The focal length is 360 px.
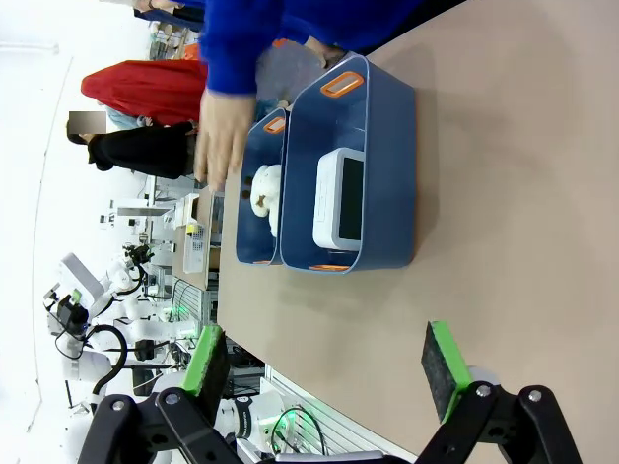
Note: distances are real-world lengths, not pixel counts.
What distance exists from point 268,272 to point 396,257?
0.440m

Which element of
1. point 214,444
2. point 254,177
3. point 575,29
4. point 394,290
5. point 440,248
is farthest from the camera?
point 254,177

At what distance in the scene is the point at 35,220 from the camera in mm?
3205

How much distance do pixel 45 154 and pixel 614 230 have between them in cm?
461.0

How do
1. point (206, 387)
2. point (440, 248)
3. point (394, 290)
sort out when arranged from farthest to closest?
point (394, 290)
point (440, 248)
point (206, 387)

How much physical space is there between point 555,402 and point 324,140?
55.3 cm

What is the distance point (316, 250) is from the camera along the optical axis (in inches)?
22.63

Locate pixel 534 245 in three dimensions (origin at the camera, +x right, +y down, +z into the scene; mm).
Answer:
(217, 13, 298)

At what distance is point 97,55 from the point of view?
3.503 meters

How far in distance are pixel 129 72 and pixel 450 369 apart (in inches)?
94.95

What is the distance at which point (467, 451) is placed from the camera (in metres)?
0.069

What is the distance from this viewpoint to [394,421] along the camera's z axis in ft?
1.391

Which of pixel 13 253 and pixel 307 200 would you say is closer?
pixel 307 200

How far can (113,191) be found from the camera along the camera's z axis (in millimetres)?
3671

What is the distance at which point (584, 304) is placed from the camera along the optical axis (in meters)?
0.244

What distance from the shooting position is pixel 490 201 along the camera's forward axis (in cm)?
34.8

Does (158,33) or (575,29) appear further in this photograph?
(158,33)

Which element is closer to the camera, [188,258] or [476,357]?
[476,357]

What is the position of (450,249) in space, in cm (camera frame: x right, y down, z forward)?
(16.2, 2.0, 38.9)

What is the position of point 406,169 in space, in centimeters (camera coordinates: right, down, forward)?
(11.9, -7.6, 42.4)

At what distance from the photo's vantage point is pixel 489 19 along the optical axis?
346mm

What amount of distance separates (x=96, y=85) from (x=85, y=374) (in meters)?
1.860

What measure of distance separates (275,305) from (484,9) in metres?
0.666
